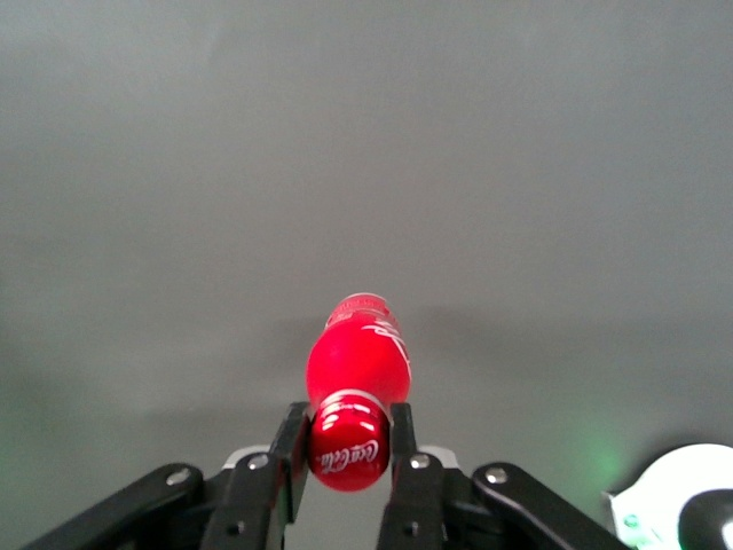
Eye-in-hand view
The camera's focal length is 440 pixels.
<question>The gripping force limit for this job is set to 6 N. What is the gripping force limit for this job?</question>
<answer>The gripping force limit is 6 N.</answer>
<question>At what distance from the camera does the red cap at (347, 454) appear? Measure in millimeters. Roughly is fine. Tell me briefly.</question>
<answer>That's 136 mm.</answer>
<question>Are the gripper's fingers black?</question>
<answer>Yes, the gripper's fingers are black.</answer>
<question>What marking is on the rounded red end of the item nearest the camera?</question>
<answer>It has white cursive lettering that reads Coca-Cola.</answer>
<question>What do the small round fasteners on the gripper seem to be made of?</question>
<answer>They seem to be made of shiny metal.</answer>
